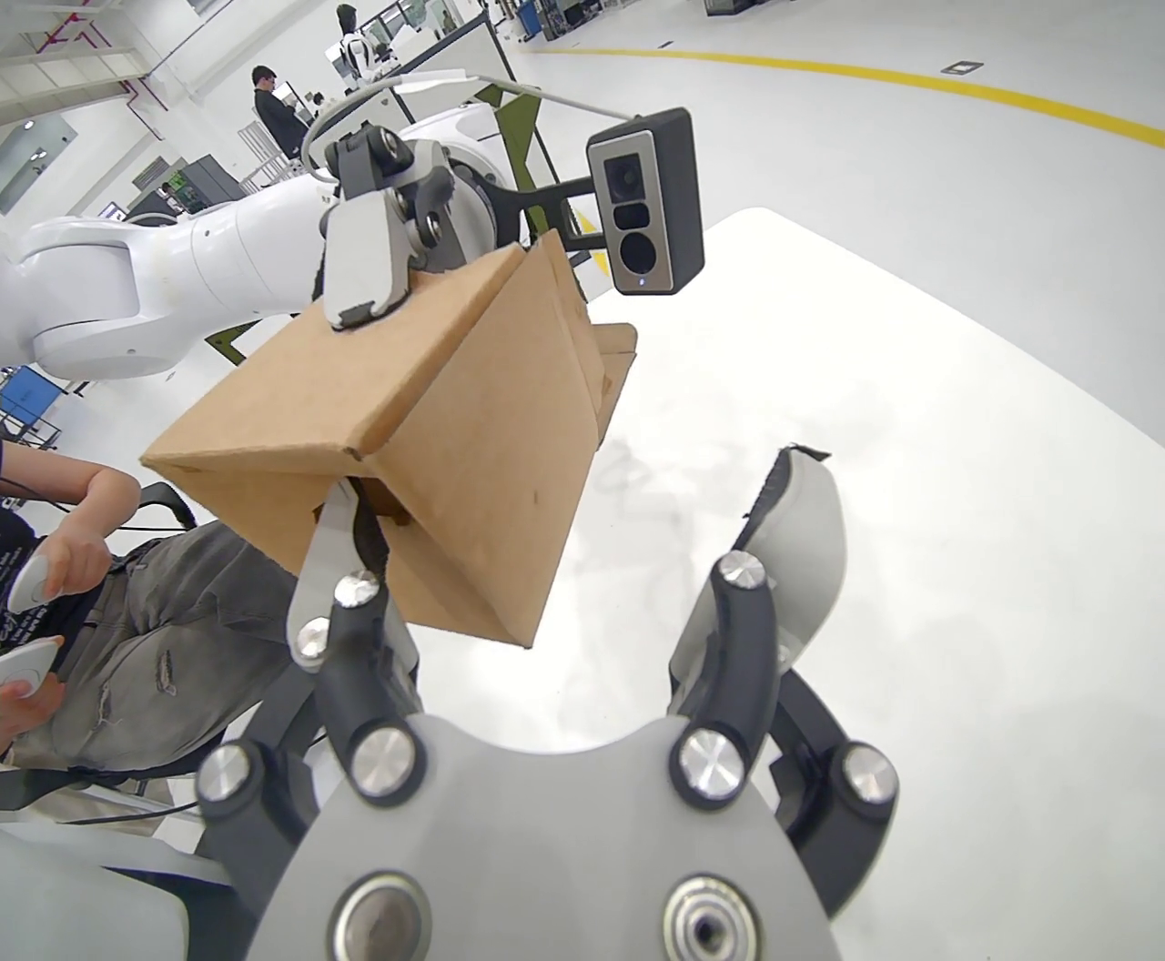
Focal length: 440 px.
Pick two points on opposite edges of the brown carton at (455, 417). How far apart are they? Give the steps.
Physical size ~ 11.5 cm
Edges: (261, 349), (589, 465)
Apparent size = sqrt((589 - 261)**2 + (465 - 349)**2) = 348 px
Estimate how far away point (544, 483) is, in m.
0.146
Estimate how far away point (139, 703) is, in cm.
56.2
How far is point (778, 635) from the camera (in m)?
0.075
